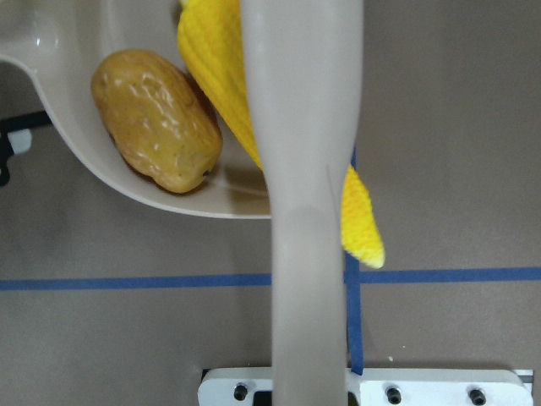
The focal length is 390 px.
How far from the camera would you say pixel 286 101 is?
12.0 centimetres

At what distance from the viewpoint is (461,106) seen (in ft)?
0.809

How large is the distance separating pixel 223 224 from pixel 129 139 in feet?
0.321

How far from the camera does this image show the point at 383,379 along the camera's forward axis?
30.1 cm

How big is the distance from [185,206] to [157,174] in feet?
0.084

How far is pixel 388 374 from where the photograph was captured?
0.303 m

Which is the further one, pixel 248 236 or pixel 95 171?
pixel 248 236

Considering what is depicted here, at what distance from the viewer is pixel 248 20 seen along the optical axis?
12.6cm

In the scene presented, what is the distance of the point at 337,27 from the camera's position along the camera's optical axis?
4.69 inches

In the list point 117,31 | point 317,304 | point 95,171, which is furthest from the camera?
point 117,31

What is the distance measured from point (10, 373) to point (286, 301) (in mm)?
386

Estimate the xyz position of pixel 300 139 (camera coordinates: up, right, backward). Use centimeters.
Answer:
(1.9, 0.9, -11.9)

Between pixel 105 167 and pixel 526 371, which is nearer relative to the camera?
pixel 105 167

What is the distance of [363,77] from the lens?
0.250m

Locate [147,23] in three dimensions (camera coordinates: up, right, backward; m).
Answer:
(0.119, -0.083, -0.260)

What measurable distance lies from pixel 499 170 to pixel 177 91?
0.209m

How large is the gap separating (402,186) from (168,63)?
0.171 m

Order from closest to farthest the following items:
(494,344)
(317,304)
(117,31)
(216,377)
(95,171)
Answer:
1. (317,304)
2. (95,171)
3. (117,31)
4. (494,344)
5. (216,377)

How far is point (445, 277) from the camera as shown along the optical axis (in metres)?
0.281

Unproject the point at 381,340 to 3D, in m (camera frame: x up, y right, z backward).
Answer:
(-0.107, 0.085, -0.303)

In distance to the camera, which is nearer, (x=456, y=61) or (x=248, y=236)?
(x=456, y=61)

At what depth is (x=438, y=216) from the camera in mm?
269

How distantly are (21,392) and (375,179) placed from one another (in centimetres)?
39.0
